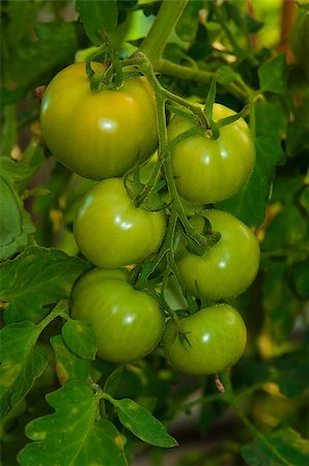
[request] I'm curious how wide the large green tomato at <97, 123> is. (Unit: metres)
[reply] Approximately 0.068 m.
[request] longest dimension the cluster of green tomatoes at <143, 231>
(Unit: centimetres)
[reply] My estimate is 19.0 cm.
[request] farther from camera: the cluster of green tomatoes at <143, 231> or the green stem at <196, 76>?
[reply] The green stem sits farther back.
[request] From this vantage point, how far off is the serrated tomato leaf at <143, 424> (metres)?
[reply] It's 0.668 m away.
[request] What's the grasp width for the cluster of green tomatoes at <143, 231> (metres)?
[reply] Maybe 0.108 m.
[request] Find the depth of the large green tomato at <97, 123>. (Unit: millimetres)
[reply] It's roughly 646 mm from the lens.
